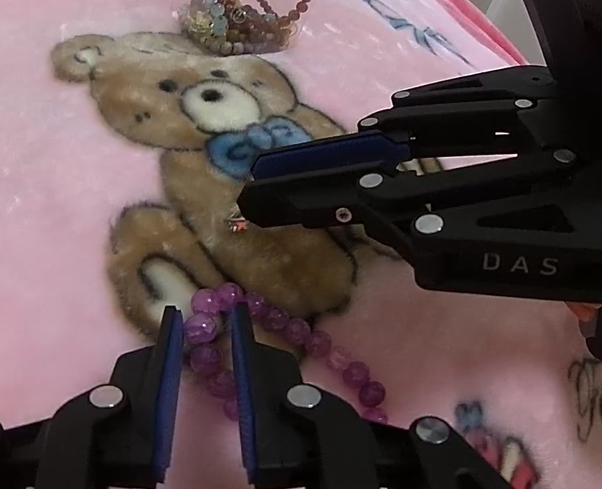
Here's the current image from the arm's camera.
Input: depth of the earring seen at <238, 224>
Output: about 6.4 inches
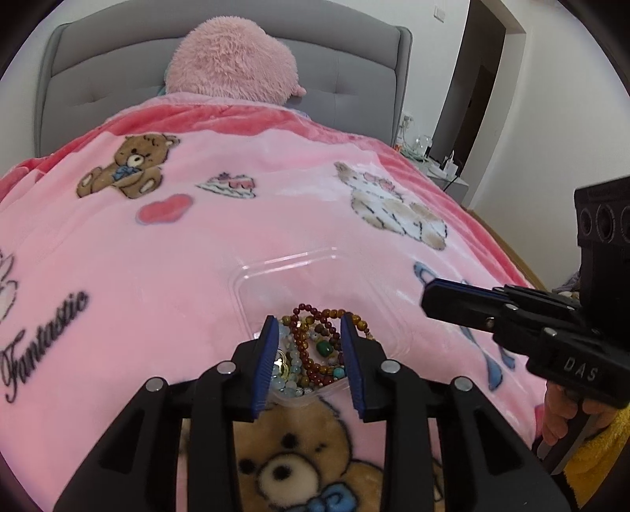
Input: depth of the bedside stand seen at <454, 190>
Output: about 40.5 inches
